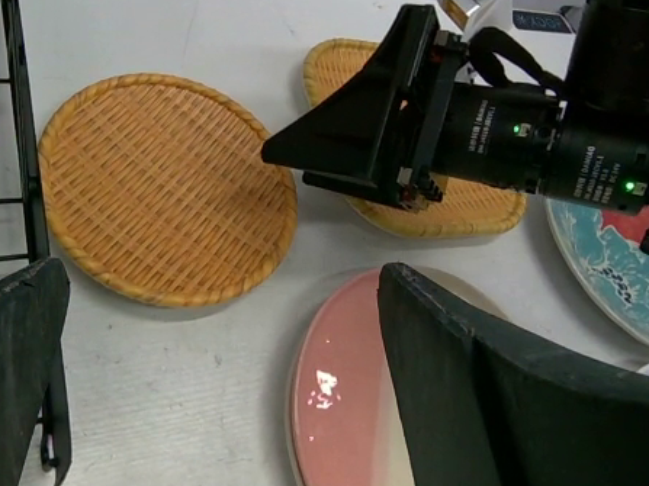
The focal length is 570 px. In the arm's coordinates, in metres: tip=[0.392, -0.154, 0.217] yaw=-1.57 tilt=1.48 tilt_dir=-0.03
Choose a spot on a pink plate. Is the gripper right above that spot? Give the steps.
Pink plate: pixel (349, 454)
Going straight down, the gripper lands at: (93, 433)
Offset right in the image: about 0.145 m
Offset up in the image: about -0.003 m
Image right, in the arm's axes = (cos(yaw), sin(yaw)) = (cos(-1.57), sin(-1.57)) = (0.001, -1.000)
Image up, in the arm's axes = (-sin(yaw), cos(yaw)) = (1.000, 0.001)
Move = offset right * image right + offset up * image up = 0.145 * (0.001, -1.000) + (-0.003) * (1.000, 0.001) = (-0.003, -0.145) m
Target = tip + move = (0.392, -0.154) + (-0.003, -0.145) = (0.389, -0.299) m
Length of the move = sqrt((-0.003)^2 + (-0.145)^2) = 0.145 m
Lined up (within 0.02 m)? 0.145 >= 0.02, so no
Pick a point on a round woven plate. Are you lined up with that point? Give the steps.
Round woven plate: pixel (166, 203)
Going straight down, the gripper lands at: (93, 433)
Offset right in the image: about 0.024 m
Offset up in the image: about 0.148 m
Image right, in the arm's axes = (cos(yaw), sin(yaw)) = (cos(-1.57), sin(-1.57)) = (0.001, -1.000)
Image up, in the arm's axes = (-sin(yaw), cos(yaw)) = (1.000, 0.001)
Move = offset right * image right + offset up * image up = 0.024 * (0.001, -1.000) + 0.148 * (1.000, 0.001) = (0.148, -0.024) m
Target = tip + move = (0.392, -0.154) + (0.148, -0.024) = (0.540, -0.178) m
Length of the move = sqrt(0.148^2 + (-0.024)^2) = 0.150 m
Lined up (within 0.02 m)? 0.150 >= 0.02, so no
